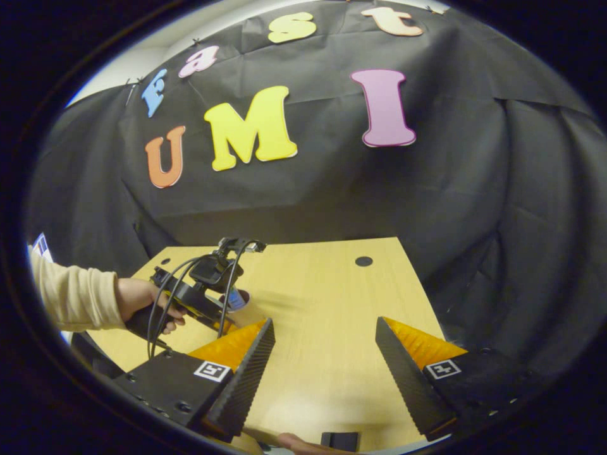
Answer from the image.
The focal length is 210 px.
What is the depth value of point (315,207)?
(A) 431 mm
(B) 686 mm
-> B
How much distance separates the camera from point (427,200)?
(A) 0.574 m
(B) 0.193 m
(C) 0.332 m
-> A
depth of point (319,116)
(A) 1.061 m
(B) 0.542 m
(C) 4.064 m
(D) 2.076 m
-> B
